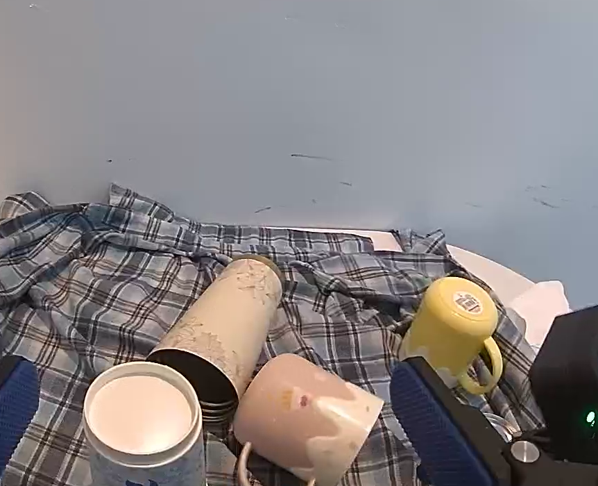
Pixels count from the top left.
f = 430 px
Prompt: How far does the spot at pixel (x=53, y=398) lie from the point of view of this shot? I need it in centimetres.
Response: Approx. 31.0 cm

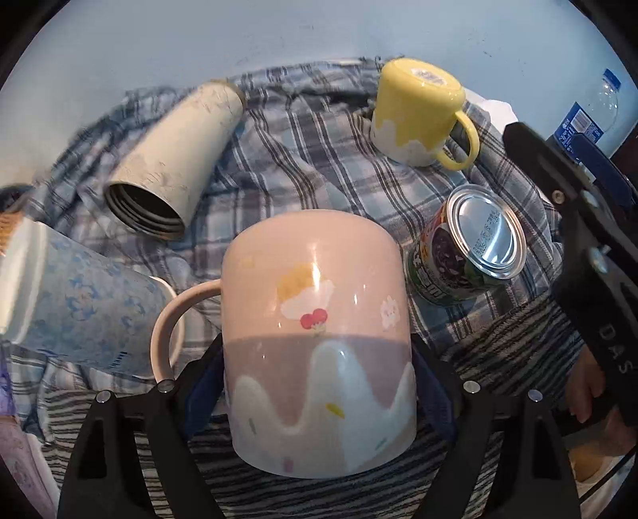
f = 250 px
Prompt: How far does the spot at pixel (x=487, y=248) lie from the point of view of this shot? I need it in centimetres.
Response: Approx. 11.5 cm

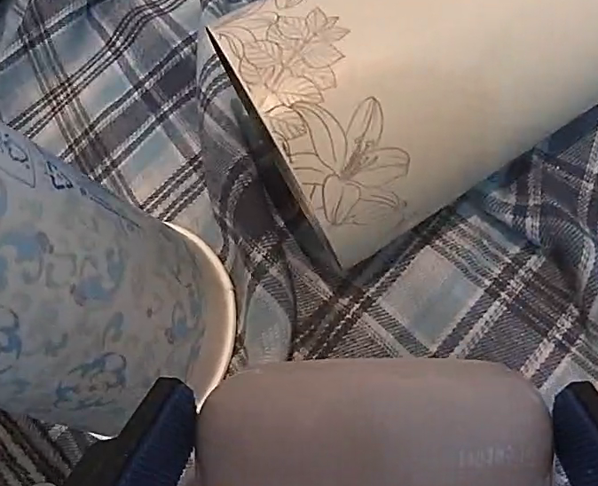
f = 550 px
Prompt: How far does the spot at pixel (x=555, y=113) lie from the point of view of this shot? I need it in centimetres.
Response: Approx. 14.2 cm

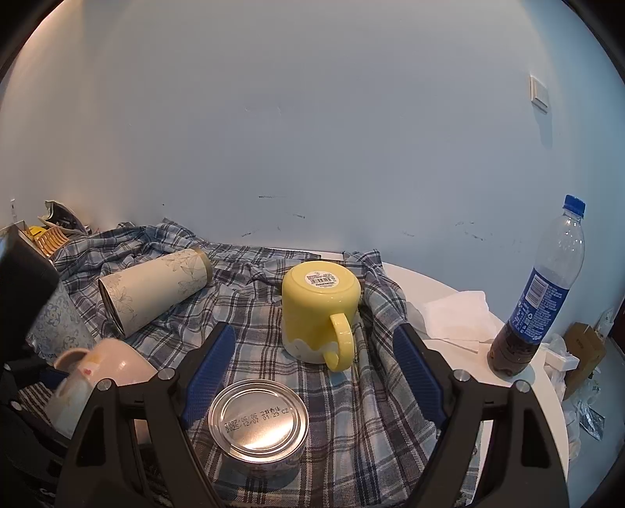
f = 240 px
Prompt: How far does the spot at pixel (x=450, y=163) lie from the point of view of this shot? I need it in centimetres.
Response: Approx. 43.0 cm

